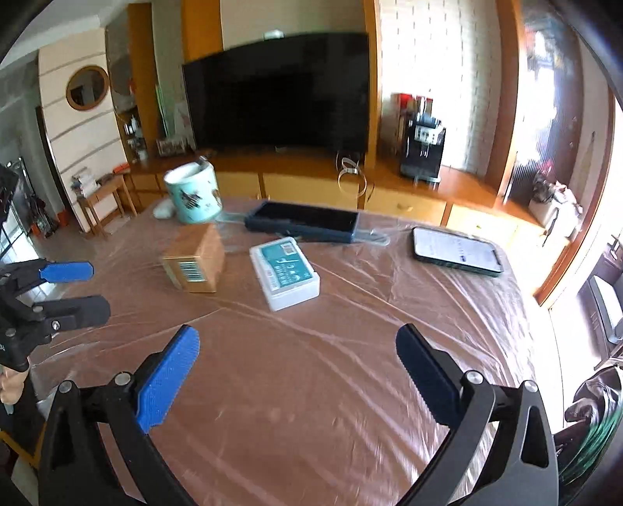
Depth-wise, the brown cardboard box at (195,259) exceeds point (446,376) by 16.3cm.
Depth-wise, point (334,257) exceeds point (185,334) by 19.2cm.
Depth-wise, point (257,116) exceeds point (374,290) by 103.6cm.
Depth-wise, the teal label at (285,273) exceeds point (363,356) by 4.8cm.
Depth-wise, the phone at (458,251) exceeds point (201,452) by 14.5cm.
A straight line from the phone at (458,251) to the teal label at (285,273) would be 23.5cm long.
The segment joining point (185,334) and the brown cardboard box at (195,259) has a length of 14.4cm.
